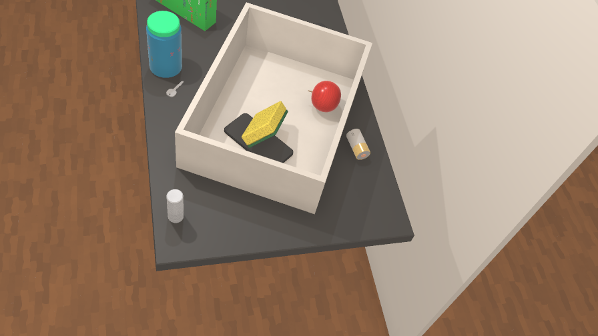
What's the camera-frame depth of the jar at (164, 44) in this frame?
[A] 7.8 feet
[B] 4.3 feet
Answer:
B
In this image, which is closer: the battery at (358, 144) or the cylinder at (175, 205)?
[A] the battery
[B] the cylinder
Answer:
B
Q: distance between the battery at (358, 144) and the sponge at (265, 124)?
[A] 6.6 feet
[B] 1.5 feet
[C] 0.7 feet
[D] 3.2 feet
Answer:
C
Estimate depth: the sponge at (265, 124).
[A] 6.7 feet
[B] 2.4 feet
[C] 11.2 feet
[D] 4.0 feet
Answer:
D
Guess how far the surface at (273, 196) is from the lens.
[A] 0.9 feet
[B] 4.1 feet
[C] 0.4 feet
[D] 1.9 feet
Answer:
B
